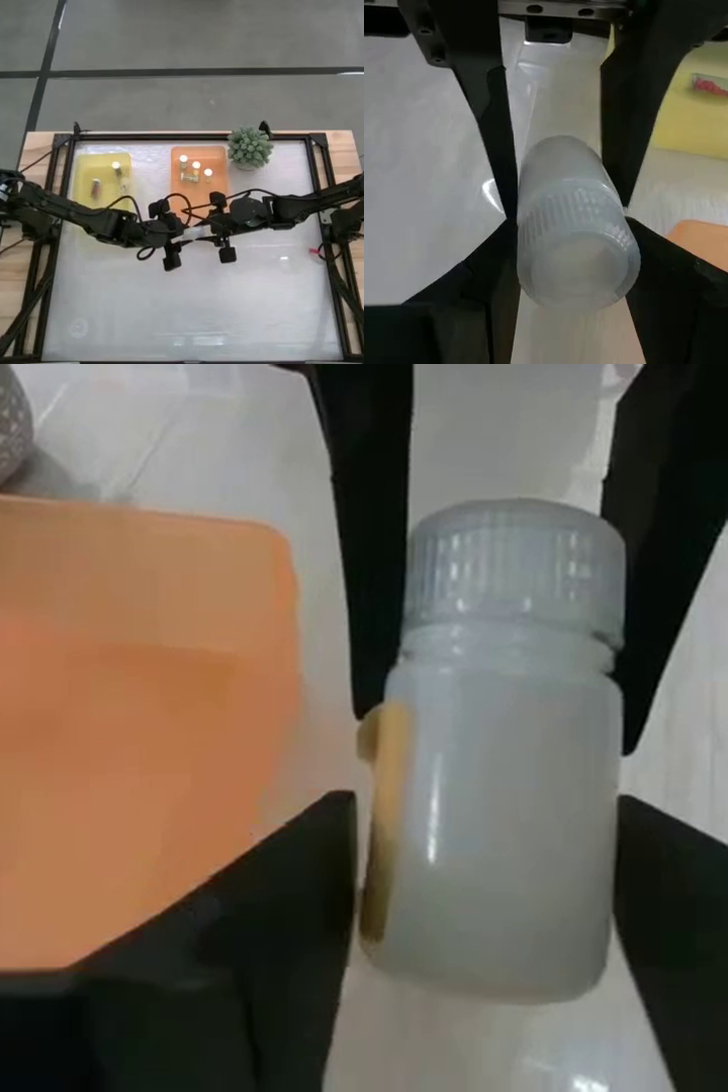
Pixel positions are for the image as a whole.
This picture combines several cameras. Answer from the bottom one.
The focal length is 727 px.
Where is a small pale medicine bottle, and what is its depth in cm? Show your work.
Position in the image: (490, 780)
Endpoints: (477, 992), (503, 502)
Span in the image = √((503 − 477)² + (992 − 502)²) = 491 px
Real span ≈ 6.3 cm
Depth = focal length × real span / span in the image = 727 × 6.3 / 491 = 9.3 cm
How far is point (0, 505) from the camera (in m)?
0.256
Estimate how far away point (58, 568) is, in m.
0.276
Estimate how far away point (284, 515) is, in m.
0.339
